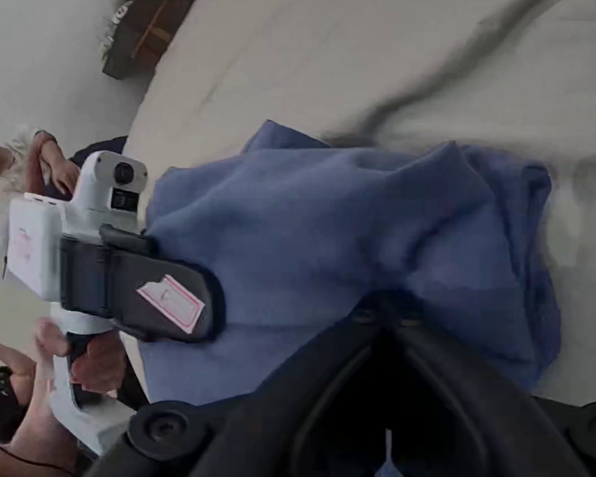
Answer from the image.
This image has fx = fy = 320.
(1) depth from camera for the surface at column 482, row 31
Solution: 12.2cm
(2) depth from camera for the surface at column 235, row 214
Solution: 14.2cm
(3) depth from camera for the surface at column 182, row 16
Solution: 138.3cm
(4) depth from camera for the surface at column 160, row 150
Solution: 54.3cm
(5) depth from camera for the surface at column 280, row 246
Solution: 13.0cm
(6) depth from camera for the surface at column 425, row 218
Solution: 10.2cm
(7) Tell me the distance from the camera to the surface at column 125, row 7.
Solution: 123.7cm
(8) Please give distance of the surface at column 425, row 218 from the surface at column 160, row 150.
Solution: 54.7cm
